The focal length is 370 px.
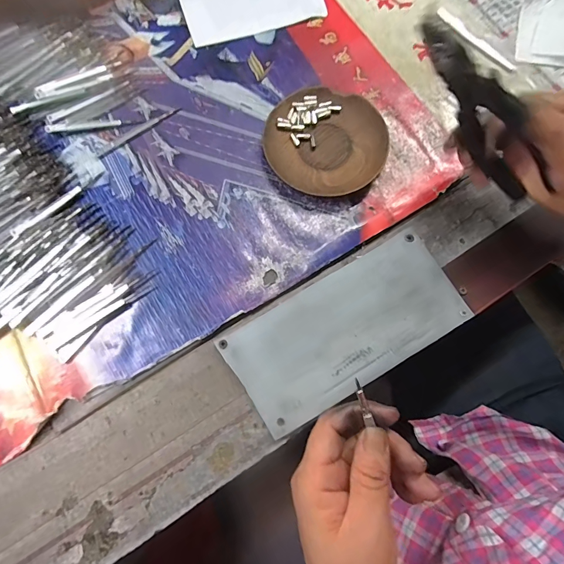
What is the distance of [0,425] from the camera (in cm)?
29.5

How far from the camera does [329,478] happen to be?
22.1 centimetres

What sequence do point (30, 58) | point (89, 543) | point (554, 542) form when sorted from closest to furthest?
point (554, 542)
point (89, 543)
point (30, 58)

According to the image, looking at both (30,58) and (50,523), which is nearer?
(50,523)

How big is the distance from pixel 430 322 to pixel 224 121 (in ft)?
0.895

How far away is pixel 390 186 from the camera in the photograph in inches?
13.98

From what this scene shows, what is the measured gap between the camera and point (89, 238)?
33.1 centimetres

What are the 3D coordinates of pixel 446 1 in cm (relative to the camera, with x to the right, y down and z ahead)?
(18.2, -31.0, 40.9)

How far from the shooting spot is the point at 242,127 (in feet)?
1.208

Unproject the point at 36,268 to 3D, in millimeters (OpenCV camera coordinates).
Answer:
(-208, -11, 315)

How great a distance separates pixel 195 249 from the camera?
33.7cm

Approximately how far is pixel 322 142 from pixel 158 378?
0.263 metres

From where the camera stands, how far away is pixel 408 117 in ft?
1.223

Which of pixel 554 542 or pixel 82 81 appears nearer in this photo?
pixel 554 542

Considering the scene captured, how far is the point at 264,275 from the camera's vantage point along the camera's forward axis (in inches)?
13.04

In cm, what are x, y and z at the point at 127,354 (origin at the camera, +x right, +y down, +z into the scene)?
(-13.0, 6.2, 31.2)

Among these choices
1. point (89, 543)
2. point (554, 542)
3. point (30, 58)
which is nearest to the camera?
point (554, 542)

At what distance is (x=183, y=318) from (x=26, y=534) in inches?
7.70

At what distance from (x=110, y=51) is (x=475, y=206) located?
396 mm

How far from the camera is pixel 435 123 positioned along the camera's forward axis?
36.8cm

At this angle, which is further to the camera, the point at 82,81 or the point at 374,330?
the point at 82,81

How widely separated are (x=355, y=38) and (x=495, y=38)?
151 mm

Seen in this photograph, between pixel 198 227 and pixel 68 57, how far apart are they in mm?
216
